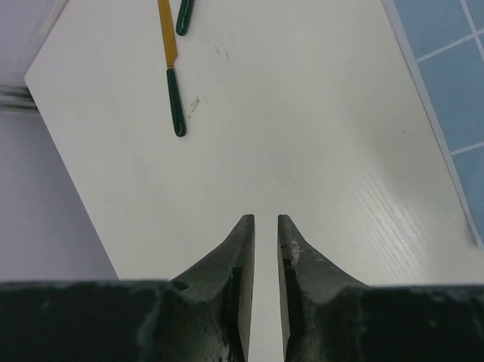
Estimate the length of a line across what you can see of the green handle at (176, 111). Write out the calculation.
Real size: about 8.4 cm
Opposite edges: (169, 68), (181, 136)
Size in pixels = sqrt((181 - 169)^2 + (136 - 68)^2) = 69 px
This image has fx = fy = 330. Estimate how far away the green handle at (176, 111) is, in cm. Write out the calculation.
Distance from the camera = focal length * real size / size in pixels = 330 * 8.4 / 69 = 40.2 cm
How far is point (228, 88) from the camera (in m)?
0.361
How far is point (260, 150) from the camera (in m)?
0.349
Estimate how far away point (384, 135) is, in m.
0.289
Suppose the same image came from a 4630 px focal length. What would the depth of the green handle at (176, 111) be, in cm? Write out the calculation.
Distance from the camera = focal length * real size / size in pixels = 4630 * 8.4 / 69 = 563.7 cm
